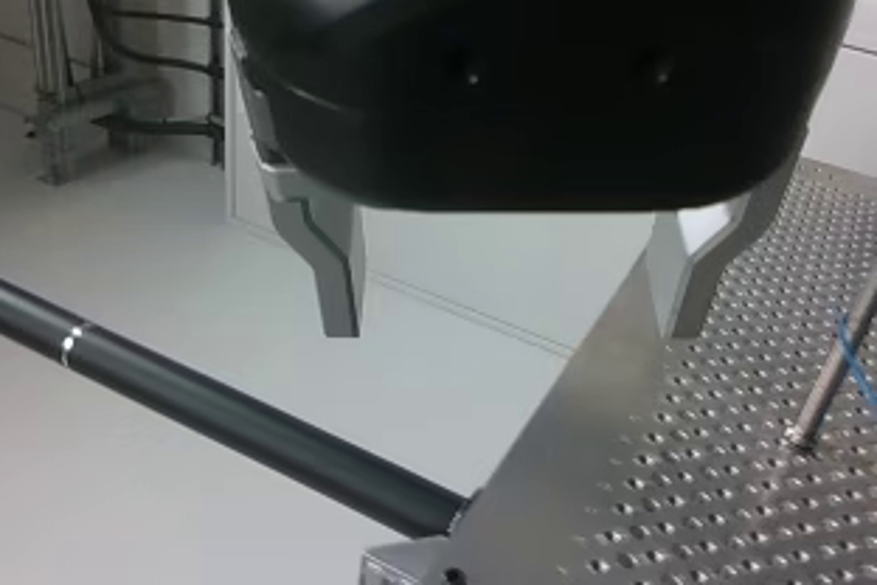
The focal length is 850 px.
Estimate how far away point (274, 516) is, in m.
1.267
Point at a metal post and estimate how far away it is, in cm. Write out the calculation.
Position in the image: (400, 499)
Edge pixels: (134, 397), (156, 351)
Size in pixels = sqrt((156 - 134)^2 + (397 - 351)^2) = 51 px
True size: about 2.8 cm
Depth = focal length * true size / size in pixels = 850 * 2.8 / 51 = 46.7 cm
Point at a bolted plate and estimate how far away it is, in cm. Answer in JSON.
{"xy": [650, 490], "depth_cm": 41.8}
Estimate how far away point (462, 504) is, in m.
0.429
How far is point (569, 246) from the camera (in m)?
1.549
